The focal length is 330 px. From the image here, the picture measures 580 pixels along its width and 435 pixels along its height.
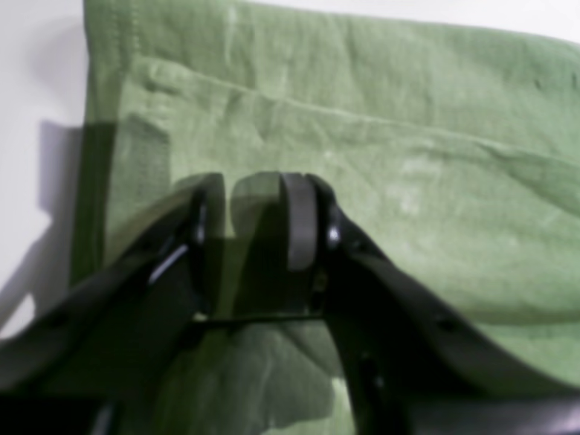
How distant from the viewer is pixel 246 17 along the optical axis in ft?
0.424

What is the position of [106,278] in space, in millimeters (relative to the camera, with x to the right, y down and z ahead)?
(-41, 13, 69)

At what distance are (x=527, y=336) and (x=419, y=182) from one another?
83mm

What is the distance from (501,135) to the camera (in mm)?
156

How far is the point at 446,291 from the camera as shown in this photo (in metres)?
0.141

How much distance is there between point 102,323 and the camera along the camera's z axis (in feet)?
0.193

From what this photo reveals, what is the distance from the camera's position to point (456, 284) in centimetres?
14.3

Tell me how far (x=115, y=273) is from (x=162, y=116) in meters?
0.069

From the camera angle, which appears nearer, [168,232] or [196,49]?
[168,232]

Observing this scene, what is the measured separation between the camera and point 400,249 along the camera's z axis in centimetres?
13.7

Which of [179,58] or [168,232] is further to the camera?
[179,58]

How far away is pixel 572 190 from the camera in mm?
159

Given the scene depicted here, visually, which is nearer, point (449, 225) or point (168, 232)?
point (168, 232)

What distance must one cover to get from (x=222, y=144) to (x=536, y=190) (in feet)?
0.459

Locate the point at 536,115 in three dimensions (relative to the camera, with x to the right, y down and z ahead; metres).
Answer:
(0.114, -0.047, 0.162)

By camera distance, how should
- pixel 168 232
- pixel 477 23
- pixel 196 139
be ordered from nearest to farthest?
pixel 168 232
pixel 196 139
pixel 477 23

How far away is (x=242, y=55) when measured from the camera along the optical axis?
0.128 m

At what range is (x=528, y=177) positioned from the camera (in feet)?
0.508

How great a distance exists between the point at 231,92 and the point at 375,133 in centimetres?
6.1

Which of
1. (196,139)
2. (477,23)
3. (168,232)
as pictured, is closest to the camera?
(168,232)

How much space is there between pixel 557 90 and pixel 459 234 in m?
0.091

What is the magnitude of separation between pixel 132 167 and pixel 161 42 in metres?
0.049

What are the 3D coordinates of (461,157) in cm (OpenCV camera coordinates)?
(7.3, -2.6, 14.8)
